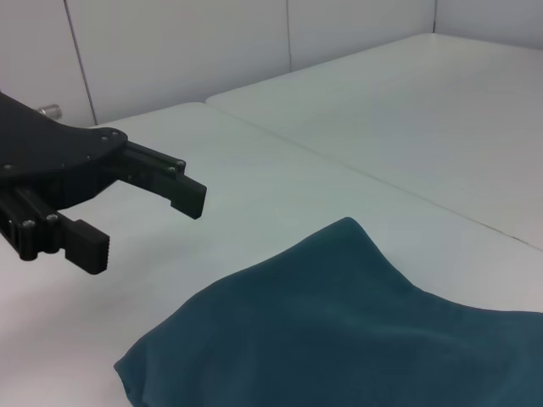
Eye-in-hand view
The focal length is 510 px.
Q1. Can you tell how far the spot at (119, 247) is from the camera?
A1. about 50.1 cm

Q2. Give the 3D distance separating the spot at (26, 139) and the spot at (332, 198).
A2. about 33.1 cm

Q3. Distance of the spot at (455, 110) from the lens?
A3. about 74.9 cm

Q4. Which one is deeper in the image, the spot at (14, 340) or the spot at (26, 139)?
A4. the spot at (14, 340)

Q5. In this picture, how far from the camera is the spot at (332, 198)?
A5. about 55.1 cm

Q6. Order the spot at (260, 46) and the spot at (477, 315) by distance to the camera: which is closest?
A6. the spot at (477, 315)

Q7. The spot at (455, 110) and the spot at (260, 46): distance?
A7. about 38.2 cm

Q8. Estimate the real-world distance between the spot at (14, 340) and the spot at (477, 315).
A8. about 34.8 cm

